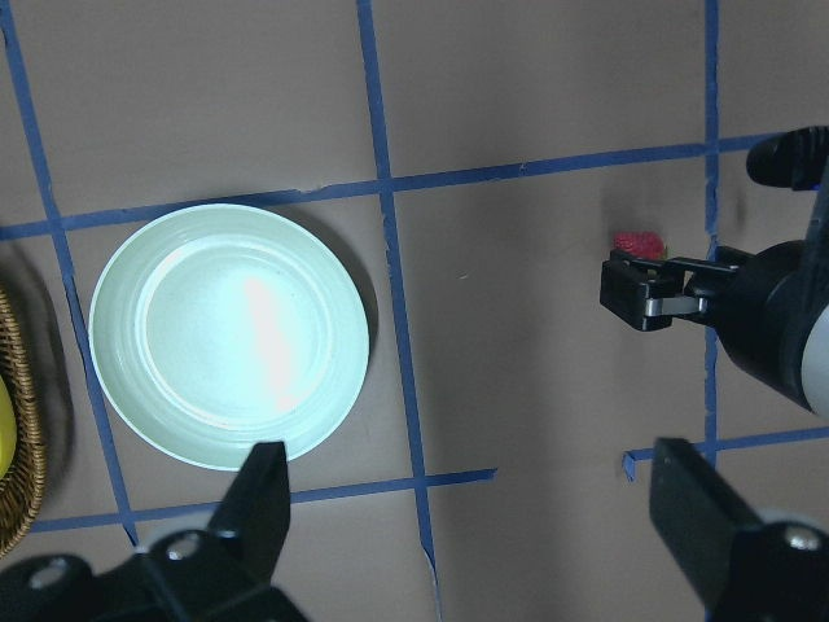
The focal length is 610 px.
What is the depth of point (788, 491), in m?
0.51
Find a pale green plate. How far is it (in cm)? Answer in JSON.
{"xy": [228, 331], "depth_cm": 45.0}
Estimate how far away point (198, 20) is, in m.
0.41
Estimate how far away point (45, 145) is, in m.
0.42
